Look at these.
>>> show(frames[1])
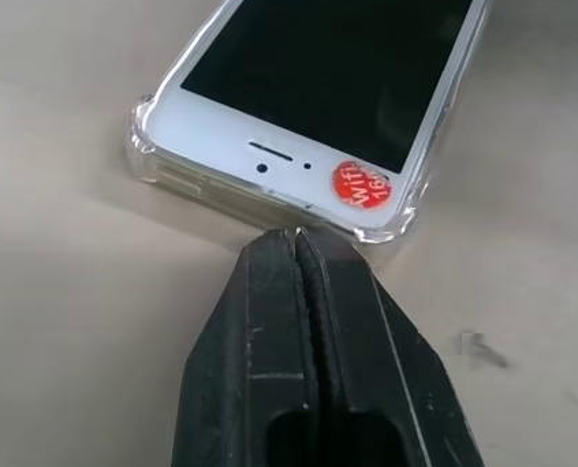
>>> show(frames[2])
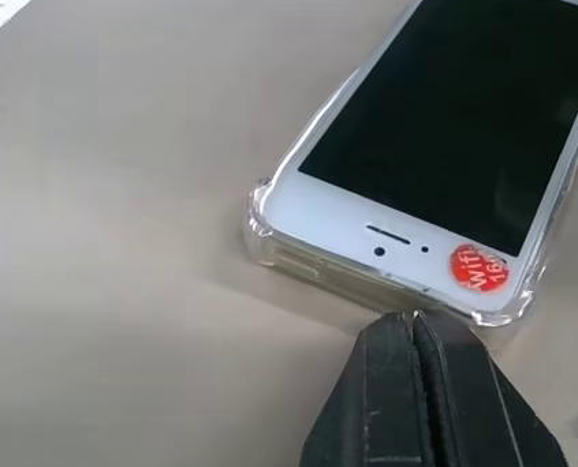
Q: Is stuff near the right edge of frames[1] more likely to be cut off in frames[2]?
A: yes
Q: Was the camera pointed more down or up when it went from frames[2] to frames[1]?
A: down
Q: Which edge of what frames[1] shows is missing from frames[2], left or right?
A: right
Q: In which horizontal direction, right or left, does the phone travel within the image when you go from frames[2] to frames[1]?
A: left
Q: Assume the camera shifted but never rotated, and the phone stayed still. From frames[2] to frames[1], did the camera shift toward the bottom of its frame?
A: yes
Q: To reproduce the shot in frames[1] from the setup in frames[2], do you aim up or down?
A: down
